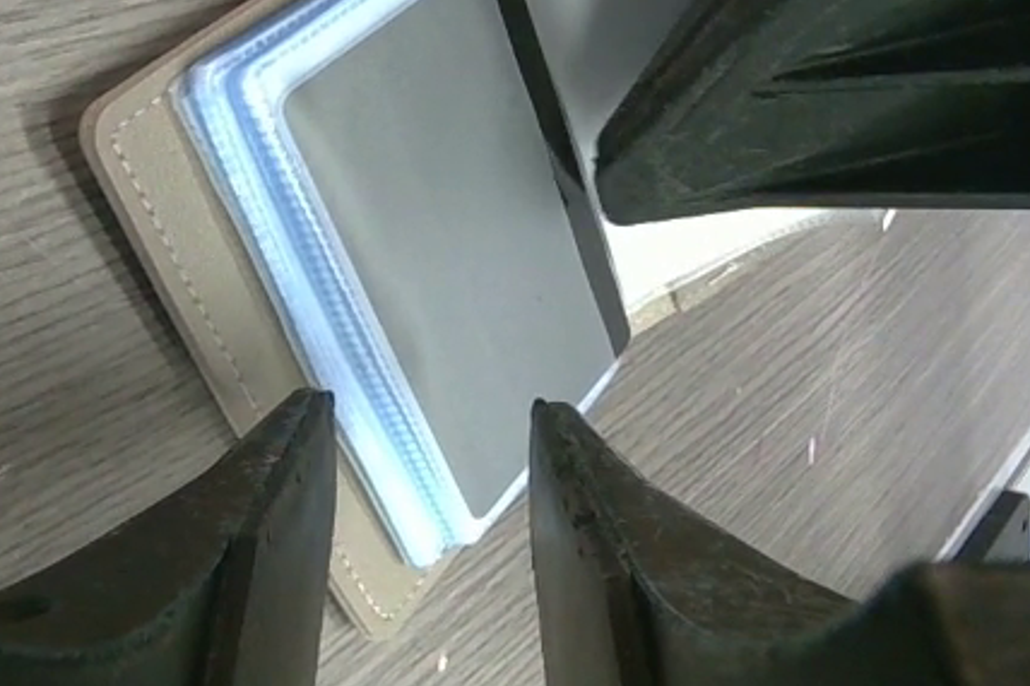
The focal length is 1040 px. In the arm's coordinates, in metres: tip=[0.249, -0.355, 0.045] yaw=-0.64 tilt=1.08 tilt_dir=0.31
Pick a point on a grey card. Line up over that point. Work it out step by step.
Grey card: pixel (436, 229)
Going straight down, the gripper lands at: (354, 404)
Error right in the picture ≈ 0.014 m
Error up in the picture ≈ 0.027 m
Picture right, in the arm's axes = (cos(yaw), sin(yaw)) = (cos(-0.64), sin(-0.64)) = (0.802, -0.597)
Picture up, in the arm's axes = (-sin(yaw), cos(yaw)) = (0.597, 0.802)
Move = error right * picture right + error up * picture up = 0.014 * (0.802, -0.597) + 0.027 * (0.597, 0.802) = (0.027, 0.013) m
Goal = tip + move = (0.249, -0.355) + (0.027, 0.013) = (0.276, -0.342) m
Distance to move = sqrt(0.027^2 + 0.013^2) = 0.030 m
Lined up before moving (within 0.02 m)? 0.030 >= 0.02, so no
